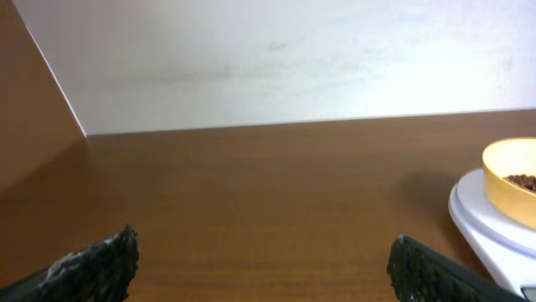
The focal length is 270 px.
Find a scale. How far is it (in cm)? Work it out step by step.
Pixel: (501, 240)
Endpoints: (476, 254), (520, 224)
Size in the image = √((520 − 476)² + (254 − 224)²) = 53 px
Physical size ≈ 5.1 cm
Depth = focal length × physical size / size in the image = 270 × 5.1 / 53 = 26.0 cm
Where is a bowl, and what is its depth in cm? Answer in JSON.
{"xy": [508, 155], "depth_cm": 31.1}
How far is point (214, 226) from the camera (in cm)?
36.6
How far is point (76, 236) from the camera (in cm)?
37.5
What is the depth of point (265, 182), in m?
0.441
